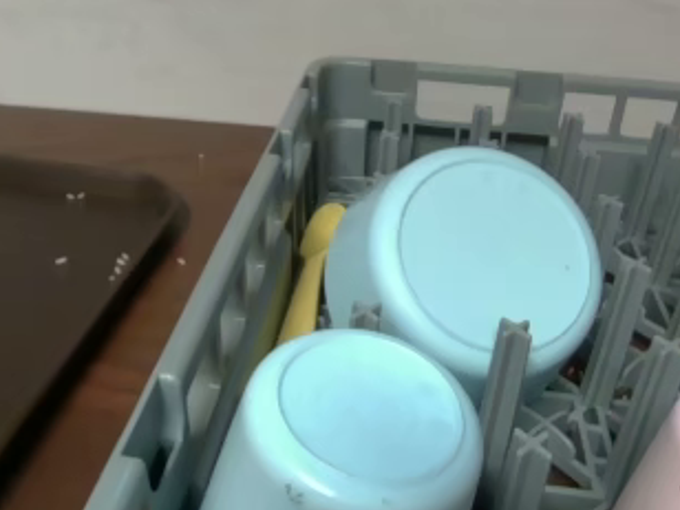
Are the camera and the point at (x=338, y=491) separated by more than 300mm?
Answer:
No.
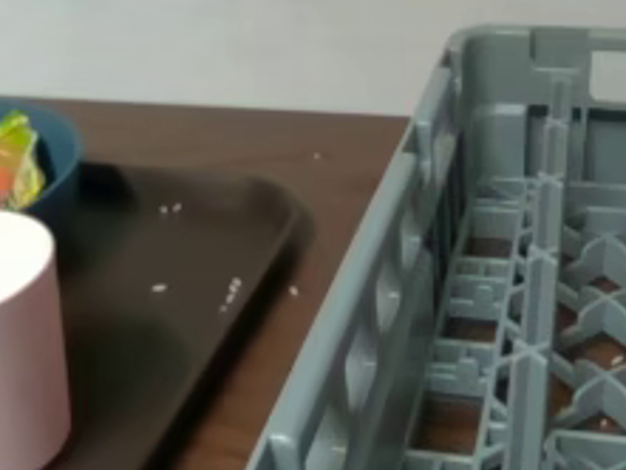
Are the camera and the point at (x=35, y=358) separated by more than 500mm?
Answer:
No.
